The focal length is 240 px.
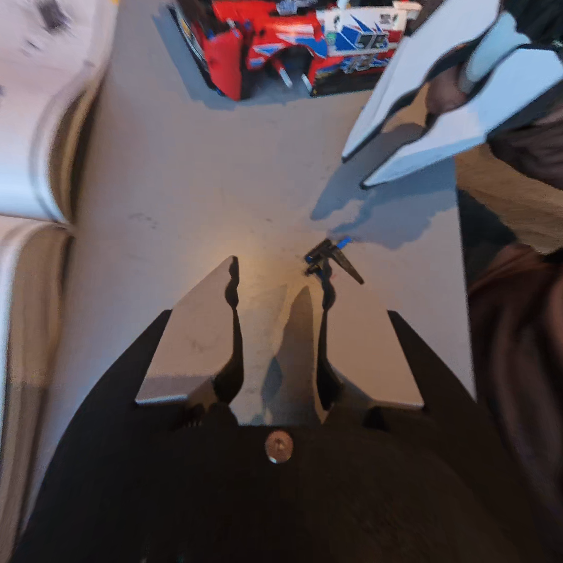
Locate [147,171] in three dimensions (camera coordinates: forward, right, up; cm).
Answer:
(17.6, -10.0, 8.2)

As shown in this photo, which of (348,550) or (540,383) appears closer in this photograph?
(348,550)

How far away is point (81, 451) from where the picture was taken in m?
0.052

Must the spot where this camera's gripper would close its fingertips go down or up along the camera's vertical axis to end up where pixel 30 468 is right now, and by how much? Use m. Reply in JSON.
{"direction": "down", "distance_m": 0.114}

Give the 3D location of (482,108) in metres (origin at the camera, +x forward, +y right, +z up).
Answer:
(0.125, 0.106, 0.091)

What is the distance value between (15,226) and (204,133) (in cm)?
13.9

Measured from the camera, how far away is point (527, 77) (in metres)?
0.119

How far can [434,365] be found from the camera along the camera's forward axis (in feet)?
0.234

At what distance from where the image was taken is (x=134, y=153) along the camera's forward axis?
17.6 centimetres

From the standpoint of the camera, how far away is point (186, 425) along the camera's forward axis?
6.4 centimetres

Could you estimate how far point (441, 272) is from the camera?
0.218 m

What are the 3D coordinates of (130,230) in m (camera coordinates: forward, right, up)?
(0.164, -0.105, 0.035)

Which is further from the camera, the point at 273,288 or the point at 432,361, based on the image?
the point at 273,288

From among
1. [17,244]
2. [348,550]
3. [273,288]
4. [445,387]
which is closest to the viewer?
[348,550]

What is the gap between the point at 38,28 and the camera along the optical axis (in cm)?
17.8

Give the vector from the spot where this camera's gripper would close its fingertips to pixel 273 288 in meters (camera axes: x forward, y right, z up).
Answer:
(0.026, -0.006, -0.020)

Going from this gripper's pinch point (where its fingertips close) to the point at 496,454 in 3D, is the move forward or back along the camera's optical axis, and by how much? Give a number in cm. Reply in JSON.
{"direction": "back", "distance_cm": 10.0}

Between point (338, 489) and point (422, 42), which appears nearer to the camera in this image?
point (338, 489)

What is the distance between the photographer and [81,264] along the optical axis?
0.152 metres

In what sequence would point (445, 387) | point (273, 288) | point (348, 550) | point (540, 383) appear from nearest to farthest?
point (348, 550) < point (445, 387) < point (273, 288) < point (540, 383)

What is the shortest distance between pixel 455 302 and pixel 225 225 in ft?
0.697

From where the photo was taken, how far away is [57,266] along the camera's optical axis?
0.139 m

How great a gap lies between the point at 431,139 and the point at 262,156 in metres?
0.125

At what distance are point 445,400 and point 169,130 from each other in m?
0.236

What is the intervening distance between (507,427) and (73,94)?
1.458 ft

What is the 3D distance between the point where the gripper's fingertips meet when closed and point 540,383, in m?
0.267

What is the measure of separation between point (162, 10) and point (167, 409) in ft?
1.056
